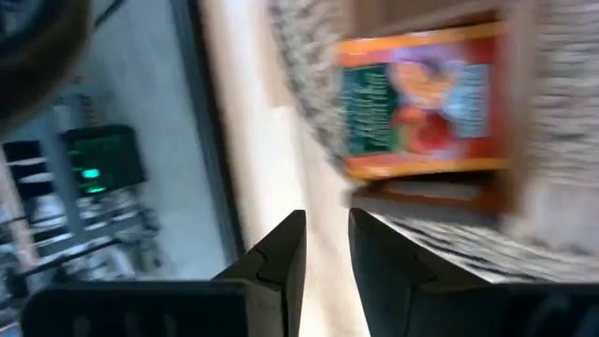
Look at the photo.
How far is the dark green label from where the fingertips are? Reply in plain English.
=> Straight-line range from the fingertips to the dark green label: 7.1 centimeters.
